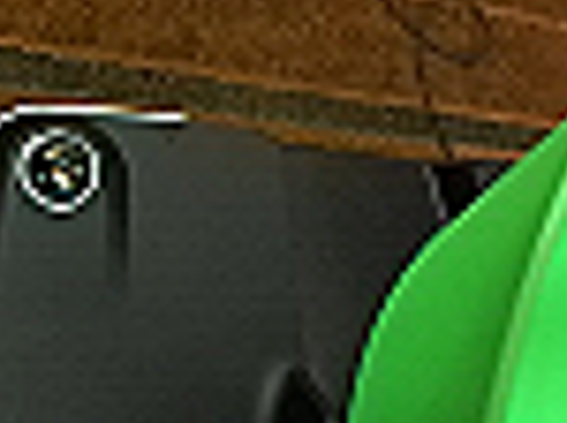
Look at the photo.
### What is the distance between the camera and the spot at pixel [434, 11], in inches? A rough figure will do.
Along the camera's viewing axis, the spot at pixel [434, 11] is 41 in out.

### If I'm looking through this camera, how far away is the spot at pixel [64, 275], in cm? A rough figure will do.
From the viewpoint of this photo, the spot at pixel [64, 275] is 46 cm away.

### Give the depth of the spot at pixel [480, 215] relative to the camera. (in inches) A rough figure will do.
The distance between the lens and the spot at pixel [480, 215] is 5 in.

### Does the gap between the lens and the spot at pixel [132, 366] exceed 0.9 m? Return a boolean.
False

